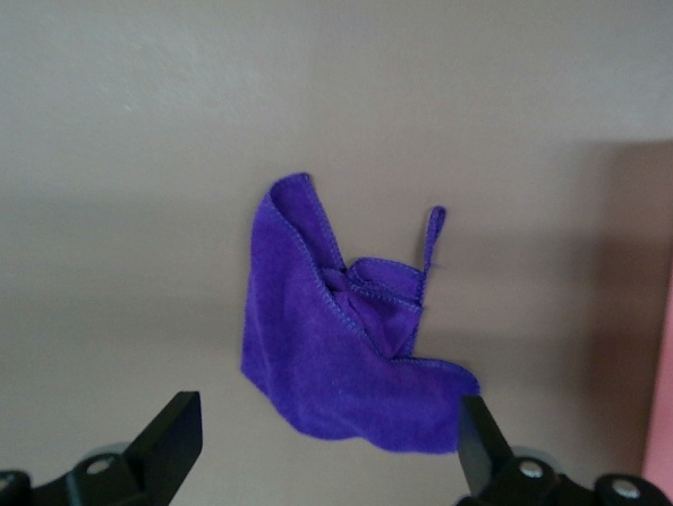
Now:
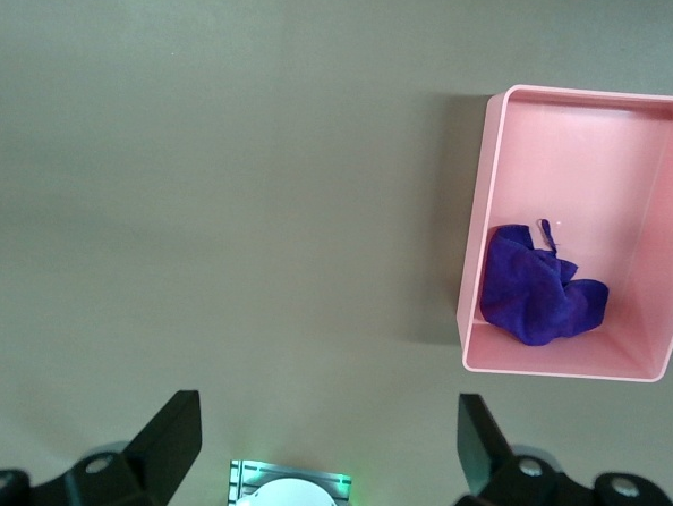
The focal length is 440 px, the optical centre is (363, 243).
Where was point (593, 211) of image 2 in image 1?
out of view
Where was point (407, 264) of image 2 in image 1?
[544, 437]
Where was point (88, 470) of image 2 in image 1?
on the gripper
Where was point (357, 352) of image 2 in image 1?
out of view
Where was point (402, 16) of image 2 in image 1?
[530, 9]
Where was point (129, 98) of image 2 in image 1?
[60, 182]
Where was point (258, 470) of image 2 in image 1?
out of view
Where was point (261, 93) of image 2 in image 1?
[280, 161]
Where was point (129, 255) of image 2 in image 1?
[71, 436]
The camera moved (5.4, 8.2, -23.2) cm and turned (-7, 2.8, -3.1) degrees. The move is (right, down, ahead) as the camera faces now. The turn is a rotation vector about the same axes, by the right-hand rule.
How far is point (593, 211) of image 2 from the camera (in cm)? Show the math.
In image 1: out of view, so can't triangulate
Estimated depth ≈ 55.3 cm
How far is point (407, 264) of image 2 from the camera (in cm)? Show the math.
In image 1: (544, 437)
Lens distortion: small
Corrected for the turn = (544, 437) rotated by (7, -2.8, 3.1) degrees = (503, 381)
Shift in y = 381 - 264 = 117 px
Pixels from centre = 381 - 243 = 138 px
Depth = (focal length · move down - pixels from centre · move ahead) / shift = (440 · 8.2 - 138 · (-23.2)) / 117 = (3608 - (-3201.6)) / 117 = 6809.6 / 117 = 58.2 cm
